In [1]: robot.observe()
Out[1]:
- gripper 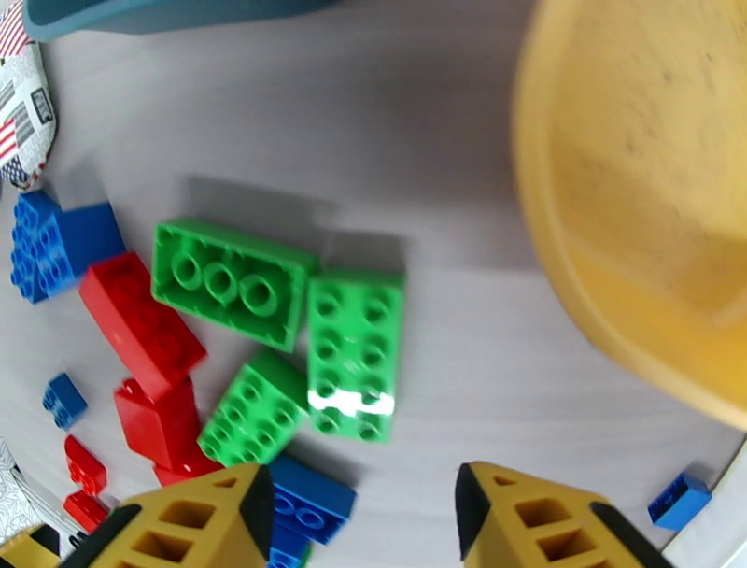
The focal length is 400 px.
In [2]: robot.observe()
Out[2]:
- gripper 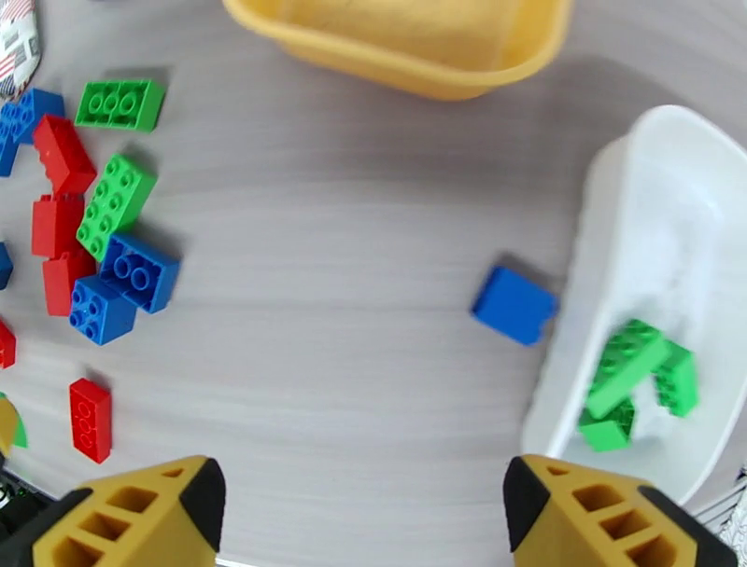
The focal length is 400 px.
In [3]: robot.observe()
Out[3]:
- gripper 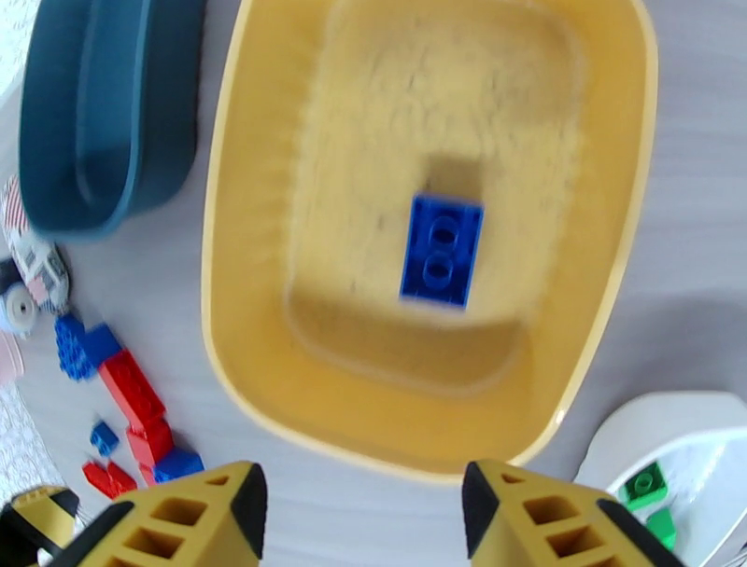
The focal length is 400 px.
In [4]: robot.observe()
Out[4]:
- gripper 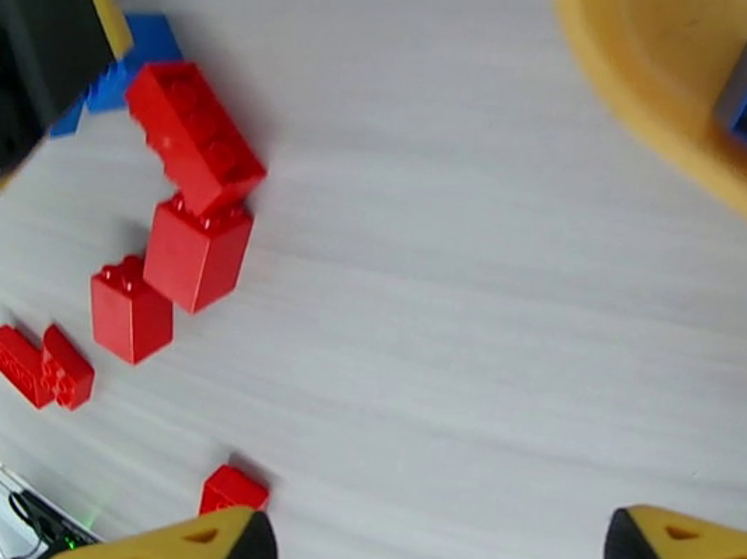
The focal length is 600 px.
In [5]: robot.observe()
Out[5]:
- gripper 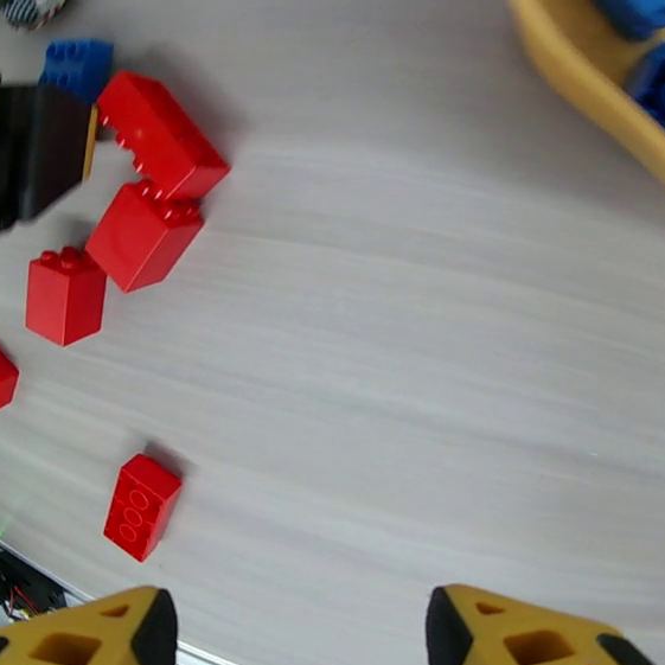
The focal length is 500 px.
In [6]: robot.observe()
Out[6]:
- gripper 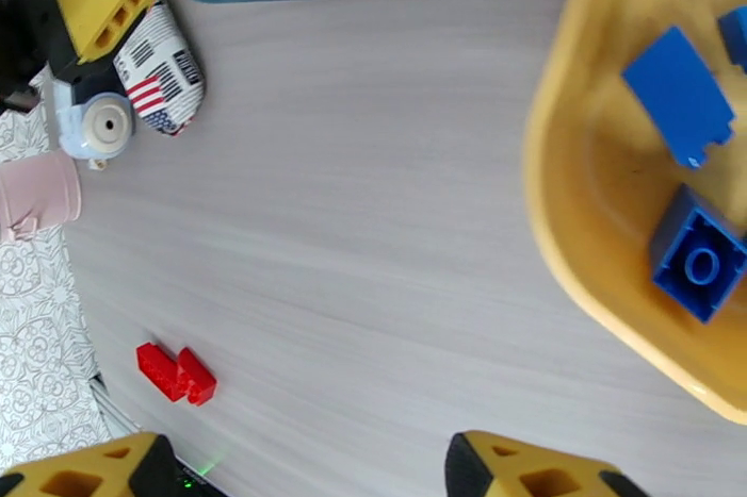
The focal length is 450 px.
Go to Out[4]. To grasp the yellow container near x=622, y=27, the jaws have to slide right.
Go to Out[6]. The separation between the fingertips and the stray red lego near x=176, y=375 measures 36 cm.
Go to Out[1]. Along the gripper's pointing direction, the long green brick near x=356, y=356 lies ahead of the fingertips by 5 cm.
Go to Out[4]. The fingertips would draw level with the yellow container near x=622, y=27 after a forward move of 13 cm.
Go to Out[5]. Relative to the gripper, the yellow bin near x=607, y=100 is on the right.
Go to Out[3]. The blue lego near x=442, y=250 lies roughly 11 cm from the fingertips.
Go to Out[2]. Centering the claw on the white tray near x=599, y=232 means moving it 11 cm to the right and 3 cm up.
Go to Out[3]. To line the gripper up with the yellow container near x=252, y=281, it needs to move 6 cm to the left.
